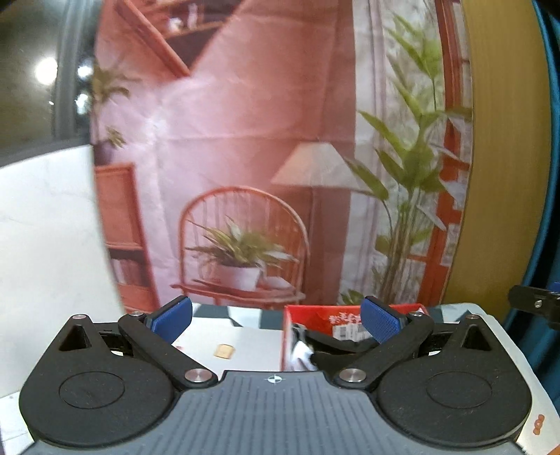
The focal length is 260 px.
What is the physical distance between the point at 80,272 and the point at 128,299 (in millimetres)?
272

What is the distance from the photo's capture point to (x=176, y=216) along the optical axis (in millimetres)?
753

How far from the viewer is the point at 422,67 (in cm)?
51.7

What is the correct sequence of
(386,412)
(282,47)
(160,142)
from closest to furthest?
(386,412)
(282,47)
(160,142)

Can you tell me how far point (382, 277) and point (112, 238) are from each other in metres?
0.914

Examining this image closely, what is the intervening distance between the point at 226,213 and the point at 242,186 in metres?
0.091

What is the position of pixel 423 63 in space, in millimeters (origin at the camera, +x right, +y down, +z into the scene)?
(398, -464, 512)

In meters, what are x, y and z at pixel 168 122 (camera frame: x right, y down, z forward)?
(-0.297, -0.315, 0.646)

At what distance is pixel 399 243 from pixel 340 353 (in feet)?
1.362

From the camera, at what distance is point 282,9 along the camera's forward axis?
500 millimetres

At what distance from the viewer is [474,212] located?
62.9 cm

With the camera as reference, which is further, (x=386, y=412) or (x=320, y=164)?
(x=320, y=164)

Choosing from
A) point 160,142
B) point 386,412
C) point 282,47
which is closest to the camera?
point 386,412

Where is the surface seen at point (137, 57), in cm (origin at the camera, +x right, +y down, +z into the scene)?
(-40.9, -52.7, 57.0)

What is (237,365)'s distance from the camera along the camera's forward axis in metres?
0.502

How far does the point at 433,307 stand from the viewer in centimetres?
70.7

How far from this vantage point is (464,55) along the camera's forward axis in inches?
18.45

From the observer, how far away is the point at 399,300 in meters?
0.760

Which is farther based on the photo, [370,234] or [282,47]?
[370,234]

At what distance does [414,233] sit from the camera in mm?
696

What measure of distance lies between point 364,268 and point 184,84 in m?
0.741

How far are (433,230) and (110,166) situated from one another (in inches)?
40.09

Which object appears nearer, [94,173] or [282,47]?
[282,47]
